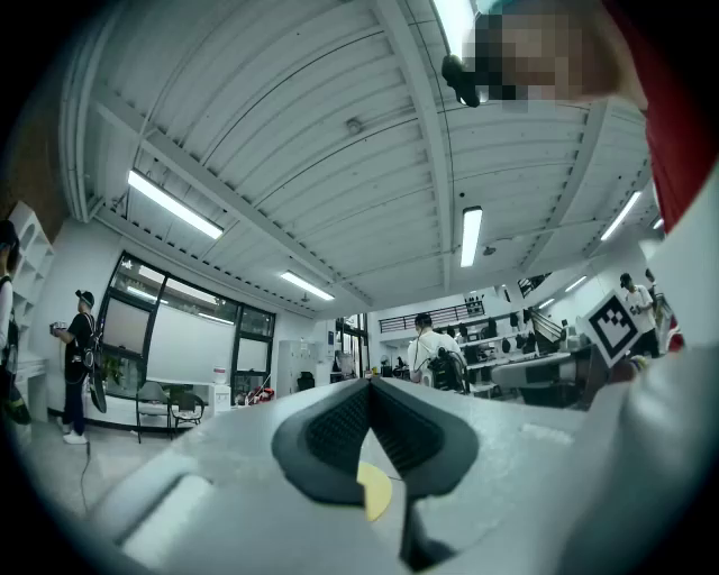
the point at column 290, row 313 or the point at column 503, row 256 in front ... The point at column 503, row 256.
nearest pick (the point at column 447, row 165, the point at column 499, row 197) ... The point at column 447, row 165.
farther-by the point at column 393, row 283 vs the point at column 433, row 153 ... 2.4 metres.
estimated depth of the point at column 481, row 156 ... 1.1 metres.
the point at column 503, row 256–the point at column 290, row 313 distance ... 5.0 metres.
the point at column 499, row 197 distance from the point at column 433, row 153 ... 1.2 metres.
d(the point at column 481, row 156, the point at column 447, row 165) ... 0.4 metres.
